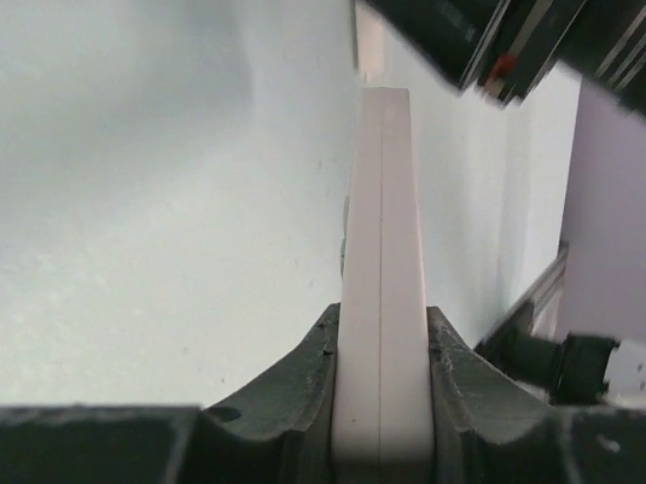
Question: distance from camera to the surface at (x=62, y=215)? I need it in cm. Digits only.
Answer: 17.9

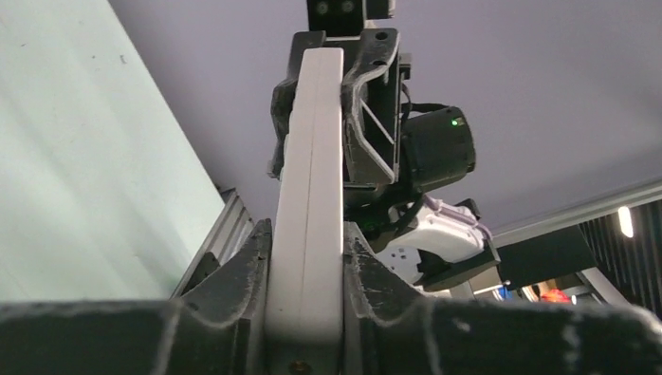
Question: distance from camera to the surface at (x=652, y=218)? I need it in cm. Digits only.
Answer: 353.7

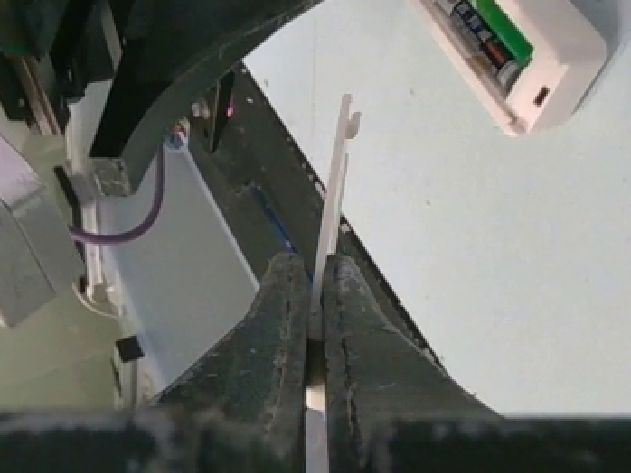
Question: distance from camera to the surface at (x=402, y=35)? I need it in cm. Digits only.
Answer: 30.2

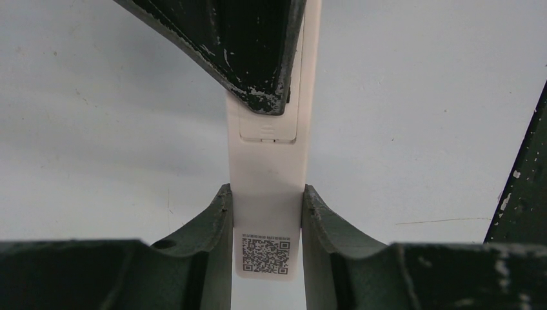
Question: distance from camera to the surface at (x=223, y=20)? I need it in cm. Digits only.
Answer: 7.9

